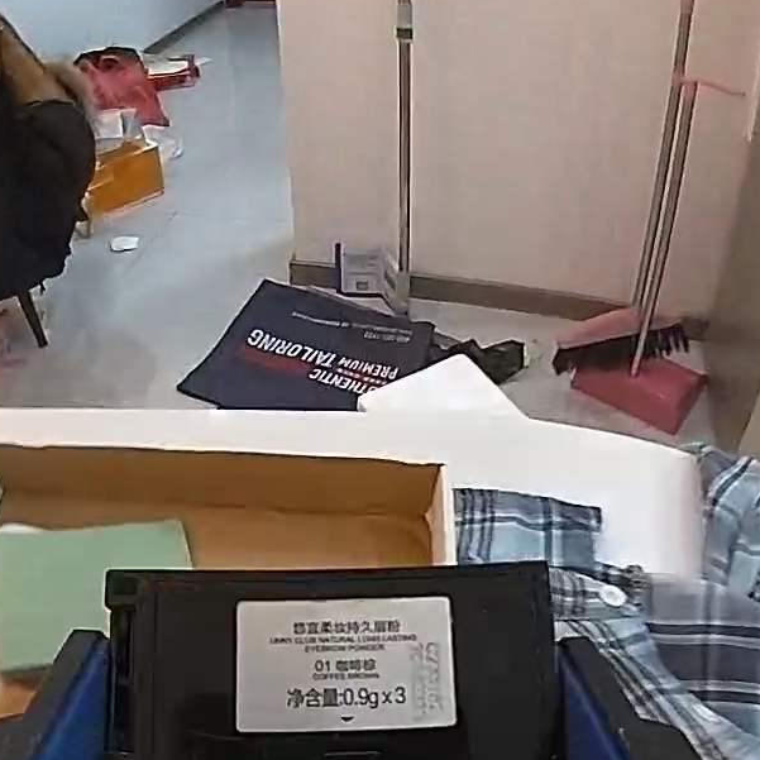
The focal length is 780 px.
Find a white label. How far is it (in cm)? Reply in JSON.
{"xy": [315, 664], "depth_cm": 10.7}
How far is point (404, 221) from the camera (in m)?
1.526
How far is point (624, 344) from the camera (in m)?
1.422
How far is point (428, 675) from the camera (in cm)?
10.5
